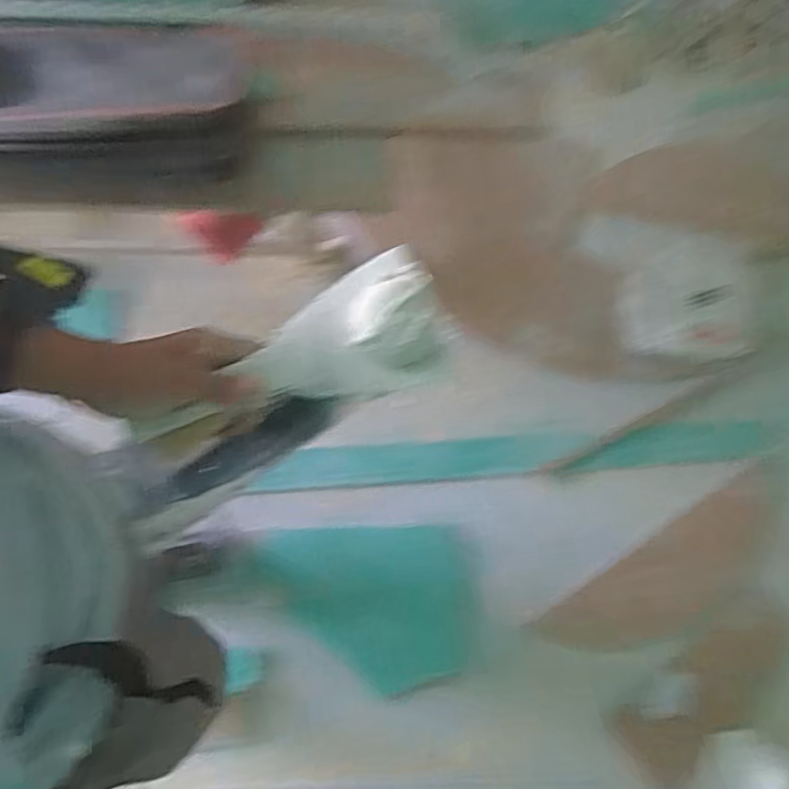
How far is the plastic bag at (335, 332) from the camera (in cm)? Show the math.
Endpoints: (272, 394), (427, 272)
True size ≈ 12.7 cm
Size in the image = √((427 - 272)² + (394 - 272)²) = 197 px
Focal length ≈ 630 px
Depth = focal length · true size / size in the image = 630 · 12.7 / 197 = 40.6 cm
